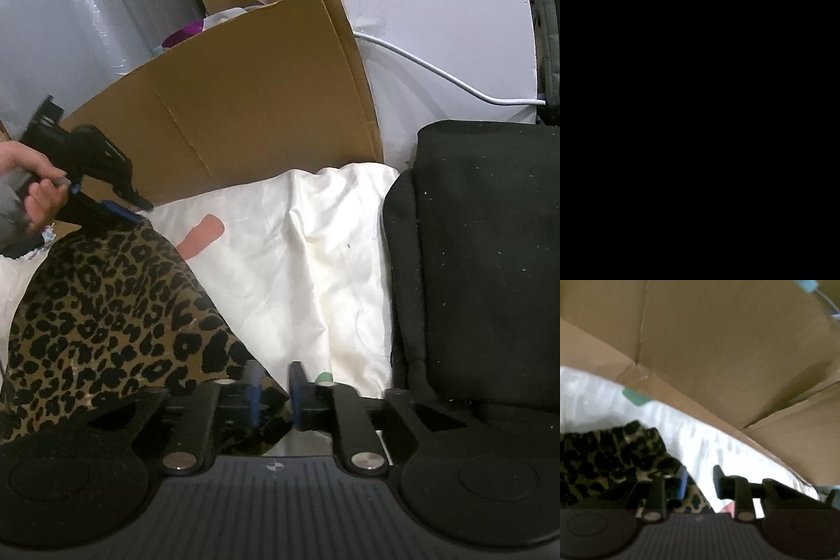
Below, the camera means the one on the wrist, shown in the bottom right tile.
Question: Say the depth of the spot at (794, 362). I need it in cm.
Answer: About 15.3 centimetres.

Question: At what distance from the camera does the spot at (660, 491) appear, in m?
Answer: Close to 0.077 metres.

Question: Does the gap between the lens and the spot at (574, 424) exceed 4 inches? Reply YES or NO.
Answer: YES.

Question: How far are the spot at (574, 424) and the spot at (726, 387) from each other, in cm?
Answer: Around 23.3 centimetres.

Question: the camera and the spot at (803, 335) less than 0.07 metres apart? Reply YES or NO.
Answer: NO.

